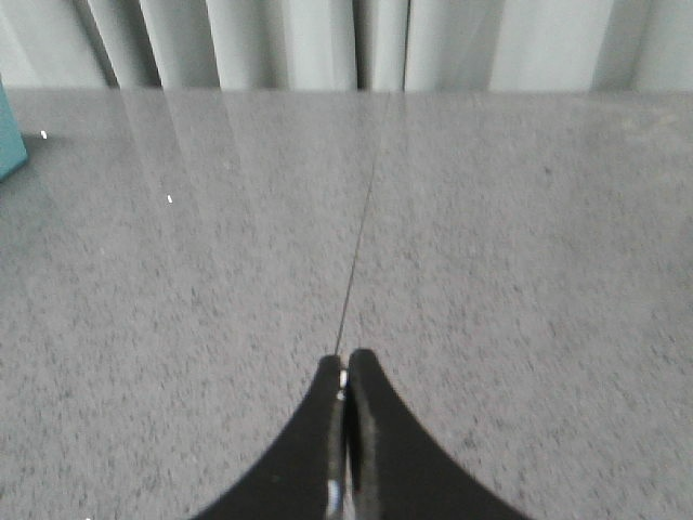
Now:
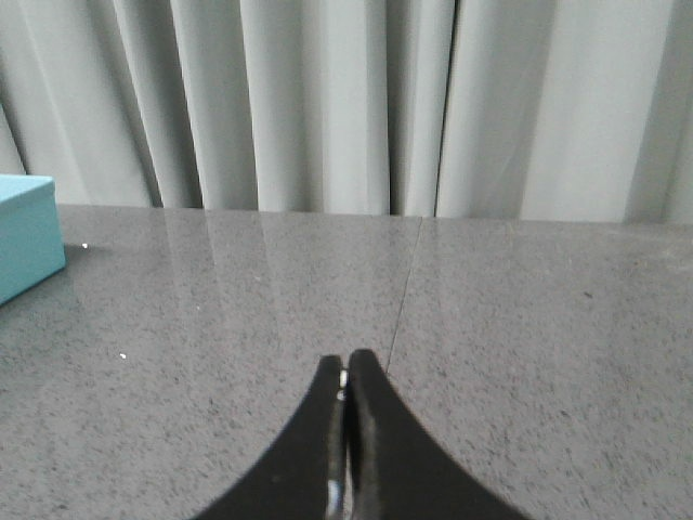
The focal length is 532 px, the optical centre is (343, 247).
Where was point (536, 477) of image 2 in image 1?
[487, 345]
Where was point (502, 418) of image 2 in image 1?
[461, 295]
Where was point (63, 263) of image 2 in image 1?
[25, 155]
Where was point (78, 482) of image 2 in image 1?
[78, 372]
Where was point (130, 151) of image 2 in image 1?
[74, 24]
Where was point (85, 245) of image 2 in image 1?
[43, 133]
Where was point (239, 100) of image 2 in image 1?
out of view
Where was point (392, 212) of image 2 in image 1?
[360, 87]
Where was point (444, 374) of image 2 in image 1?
[409, 256]
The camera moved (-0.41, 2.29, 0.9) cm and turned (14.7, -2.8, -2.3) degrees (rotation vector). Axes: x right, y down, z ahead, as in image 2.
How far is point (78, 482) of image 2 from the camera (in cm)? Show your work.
In image 1: (78, 372)
Lens distortion: small
With the camera's turn undone = (78, 372) rotated by (-14.7, 2.8, 2.3) degrees = (78, 512)
Parallax in y = 512 - 482 = 30 px
Pixels from centre = 512 - 247 = 265 px
Depth = (focal length · move down - pixels from centre · move ahead) / parallax = (532 · 2.29 - 265 · 0.9) / 30 = (1218.28 - 238.5) / 30 = 979.78 / 30 = 32.7 cm
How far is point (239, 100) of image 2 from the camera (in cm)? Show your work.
In image 1: out of view, so can't triangulate
Depth by eye ≈ 73.2 cm
